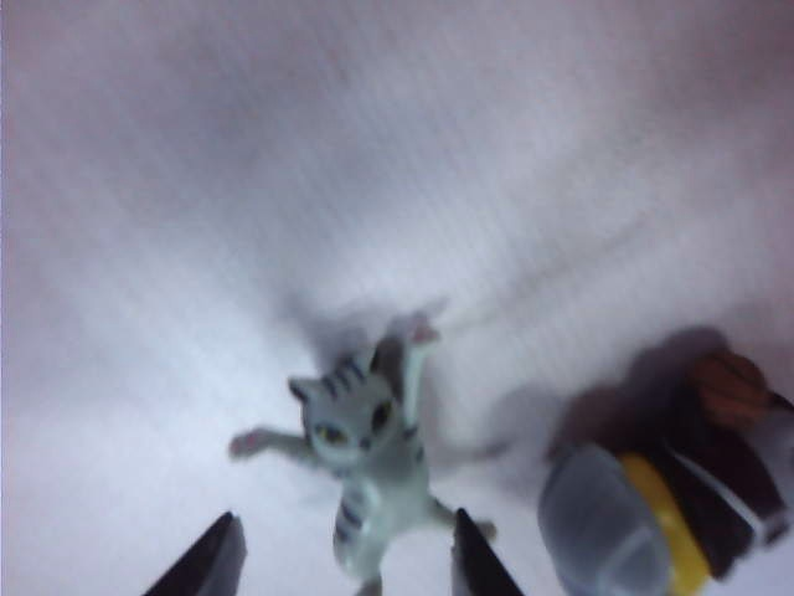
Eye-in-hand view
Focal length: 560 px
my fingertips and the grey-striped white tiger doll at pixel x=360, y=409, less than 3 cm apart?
Yep
